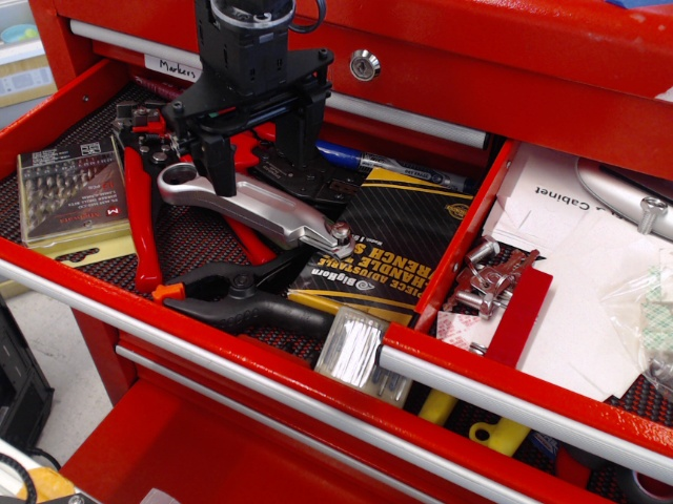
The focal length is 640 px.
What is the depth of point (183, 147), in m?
0.335
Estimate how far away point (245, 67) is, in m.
0.314
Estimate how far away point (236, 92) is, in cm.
33.0
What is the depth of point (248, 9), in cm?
29.4
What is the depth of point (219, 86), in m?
0.335
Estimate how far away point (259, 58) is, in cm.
31.5
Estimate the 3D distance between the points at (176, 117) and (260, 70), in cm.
4.8
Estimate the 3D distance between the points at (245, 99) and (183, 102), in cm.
3.1
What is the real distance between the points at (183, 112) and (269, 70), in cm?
4.9
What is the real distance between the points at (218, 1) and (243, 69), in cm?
3.3
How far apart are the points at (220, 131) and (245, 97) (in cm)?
2.7
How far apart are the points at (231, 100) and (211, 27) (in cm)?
3.6
